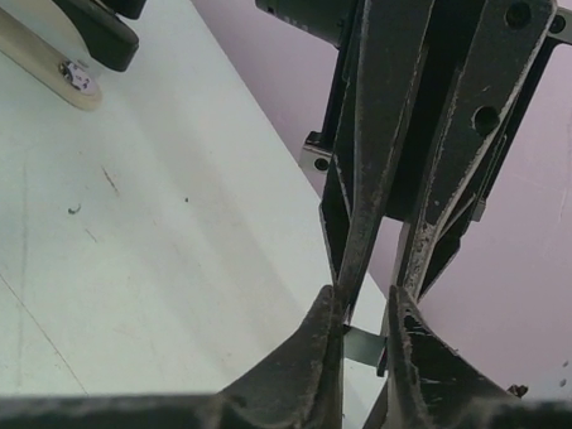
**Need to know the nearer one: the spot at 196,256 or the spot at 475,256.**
spot at 196,256

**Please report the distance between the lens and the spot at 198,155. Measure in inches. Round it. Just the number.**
20

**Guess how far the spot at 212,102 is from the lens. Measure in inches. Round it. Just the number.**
23

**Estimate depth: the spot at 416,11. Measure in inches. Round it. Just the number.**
6

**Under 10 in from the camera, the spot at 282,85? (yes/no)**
No

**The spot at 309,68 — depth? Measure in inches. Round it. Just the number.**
27

